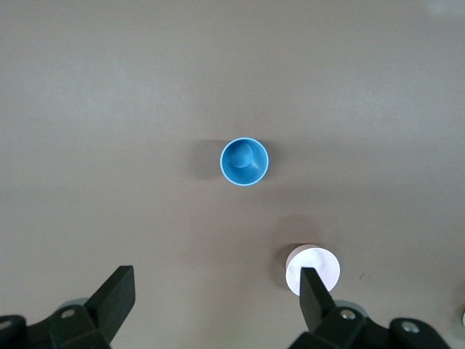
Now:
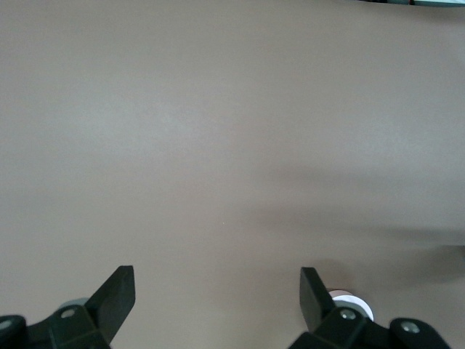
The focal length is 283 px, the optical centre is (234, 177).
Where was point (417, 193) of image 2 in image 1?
[382, 146]
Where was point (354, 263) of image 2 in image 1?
[323, 217]
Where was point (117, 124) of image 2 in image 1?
[72, 83]
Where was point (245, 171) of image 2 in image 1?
[212, 130]
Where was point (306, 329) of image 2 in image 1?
[278, 282]
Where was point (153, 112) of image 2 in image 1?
[111, 68]
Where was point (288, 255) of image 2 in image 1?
[259, 213]
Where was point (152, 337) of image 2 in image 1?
hidden
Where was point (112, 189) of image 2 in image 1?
[73, 153]
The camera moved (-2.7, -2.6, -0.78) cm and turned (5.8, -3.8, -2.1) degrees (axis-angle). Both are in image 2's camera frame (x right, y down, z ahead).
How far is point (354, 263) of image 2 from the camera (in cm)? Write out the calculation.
In image 1: (323, 217)
Lens distortion: small
Corrected for the turn = (323, 217) rotated by (-5.8, 3.8, 2.1) degrees = (344, 252)
Disparity in y = 252 - 263 = -11 px
Pixels from centre = 252 - 177 = 75 px
Depth = (focal length * move down - pixels from centre * move ahead) / disparity = (283 * (-2.6) - 75 * (-0.78)) / (-11) = (-735.8 - (-58.5)) / (-11) = -677.3 / (-11) = 61.6 cm
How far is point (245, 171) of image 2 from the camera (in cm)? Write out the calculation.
In image 1: (212, 130)
Lens distortion: small
Corrected for the turn = (212, 130) rotated by (-5.8, 3.8, 2.1) degrees = (232, 159)
Disparity in x = 232 - 245 = -13 px
Pixels from centre = 232 - 234 = -2 px
Depth = (focal length * move right - pixels from centre * move ahead) / disparity = (283 * (-2.7) - (-2) * (-0.78)) / (-13) = (-764.1 - 1.56) / (-13) = -765.66 / (-13) = 58.9 cm
